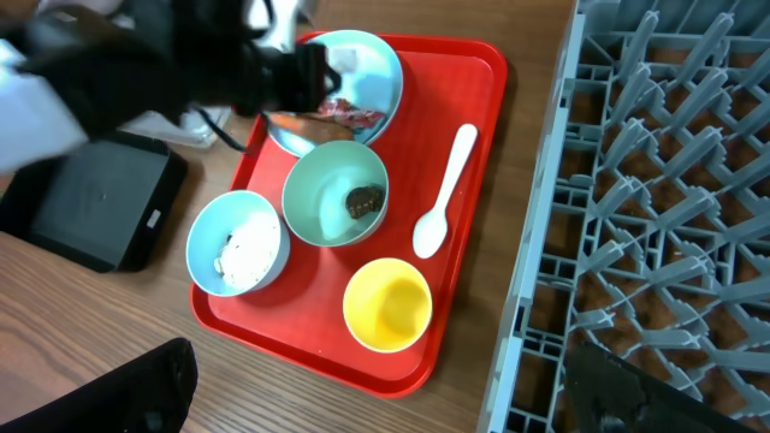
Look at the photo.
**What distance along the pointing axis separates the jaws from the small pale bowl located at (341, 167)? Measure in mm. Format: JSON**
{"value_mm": 357}

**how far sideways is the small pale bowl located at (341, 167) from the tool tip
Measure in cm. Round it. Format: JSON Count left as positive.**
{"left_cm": 5}

